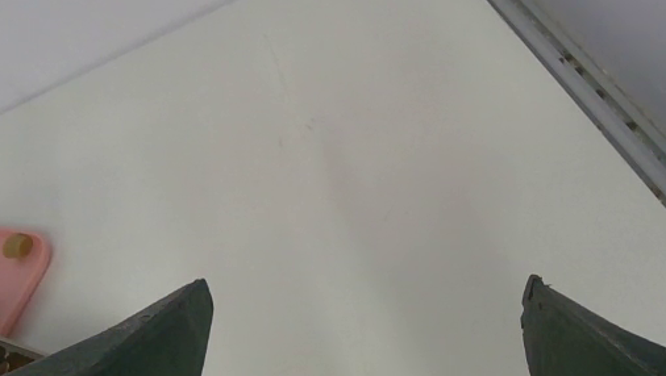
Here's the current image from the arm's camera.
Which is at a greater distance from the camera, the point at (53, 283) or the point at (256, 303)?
The point at (53, 283).

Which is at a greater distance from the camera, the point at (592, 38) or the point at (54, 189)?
The point at (54, 189).

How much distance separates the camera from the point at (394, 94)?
Approx. 53.9 centimetres.

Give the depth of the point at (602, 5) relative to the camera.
Approx. 49.5 centimetres.

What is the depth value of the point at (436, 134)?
Approx. 49.6 centimetres.

